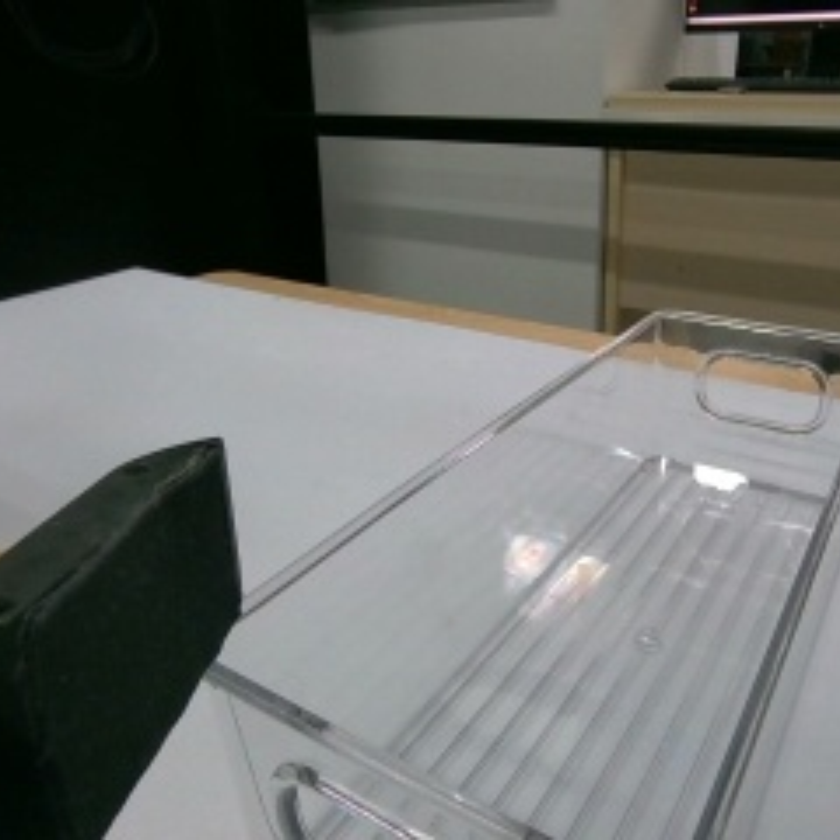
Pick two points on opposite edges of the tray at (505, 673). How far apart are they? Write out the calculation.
Real size ≈ 11.7 cm
Edges: (280, 577), (826, 573)
Size in pixels = √((826 − 280)² + (577 − 573)²) = 546 px
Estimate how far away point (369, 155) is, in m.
1.768
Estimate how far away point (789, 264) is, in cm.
141.0
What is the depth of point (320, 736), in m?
0.122
